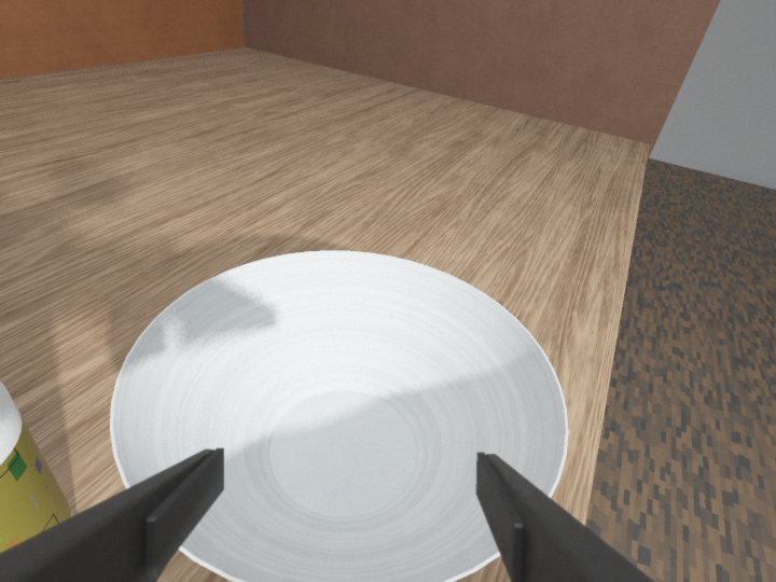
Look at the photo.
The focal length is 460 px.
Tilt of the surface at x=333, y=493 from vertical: 90°
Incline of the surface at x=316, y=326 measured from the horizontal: 45°
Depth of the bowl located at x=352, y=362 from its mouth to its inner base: 77 mm
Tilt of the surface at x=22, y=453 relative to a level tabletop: 90°
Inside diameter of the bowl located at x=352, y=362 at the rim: 236 mm
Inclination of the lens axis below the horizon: 36°
